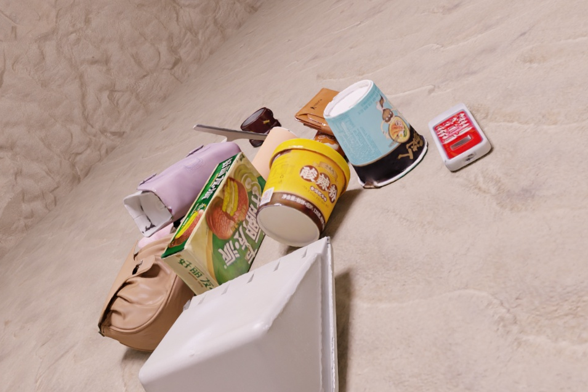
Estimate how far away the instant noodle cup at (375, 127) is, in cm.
78.4
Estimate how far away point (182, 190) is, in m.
0.968
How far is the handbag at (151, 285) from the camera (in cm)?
91.0
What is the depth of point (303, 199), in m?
0.741
